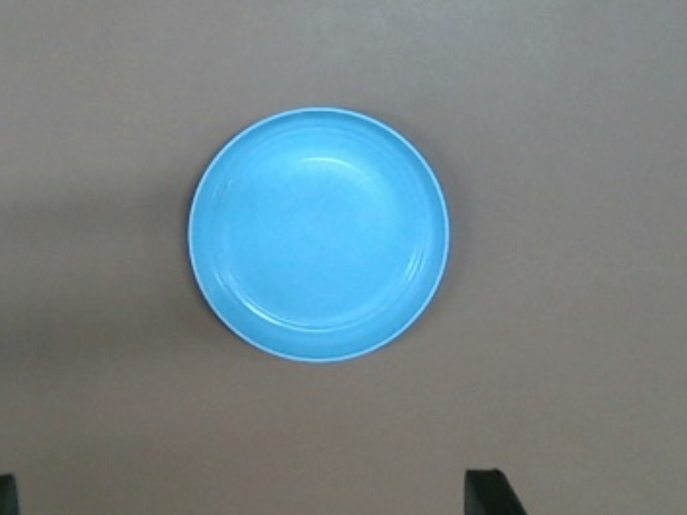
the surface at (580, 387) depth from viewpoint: 63.8 centimeters
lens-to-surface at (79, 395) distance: 61.4 centimeters
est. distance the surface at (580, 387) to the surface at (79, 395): 41.1 centimeters
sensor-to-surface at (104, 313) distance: 60.0 centimeters
